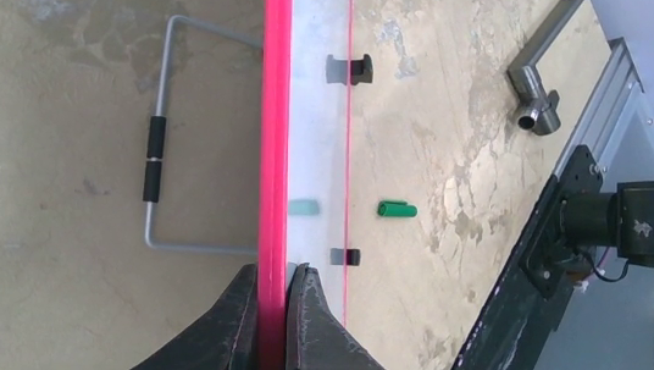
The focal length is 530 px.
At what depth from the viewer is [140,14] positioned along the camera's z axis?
335 mm

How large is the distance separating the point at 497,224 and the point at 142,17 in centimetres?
41.6

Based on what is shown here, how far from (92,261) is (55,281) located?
0.076ft

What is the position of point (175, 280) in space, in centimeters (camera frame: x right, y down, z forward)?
(-10.2, 6.4, 34.5)

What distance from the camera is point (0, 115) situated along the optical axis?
11.16 inches

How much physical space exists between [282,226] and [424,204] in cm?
40.0

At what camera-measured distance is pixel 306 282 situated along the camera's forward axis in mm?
126

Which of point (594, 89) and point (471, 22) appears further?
point (594, 89)

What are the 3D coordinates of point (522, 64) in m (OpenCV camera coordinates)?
(0.214, -0.132, 0.583)

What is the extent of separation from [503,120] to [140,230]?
0.42 m

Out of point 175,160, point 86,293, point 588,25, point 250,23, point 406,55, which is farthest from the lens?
point 588,25

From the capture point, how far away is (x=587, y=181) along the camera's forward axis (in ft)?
2.24

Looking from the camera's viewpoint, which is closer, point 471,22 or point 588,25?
point 471,22

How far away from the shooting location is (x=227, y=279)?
14.57 inches

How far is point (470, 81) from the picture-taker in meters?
0.55

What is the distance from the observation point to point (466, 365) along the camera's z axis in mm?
533

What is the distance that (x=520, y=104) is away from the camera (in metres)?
0.61

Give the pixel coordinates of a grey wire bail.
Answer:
[156, 156]
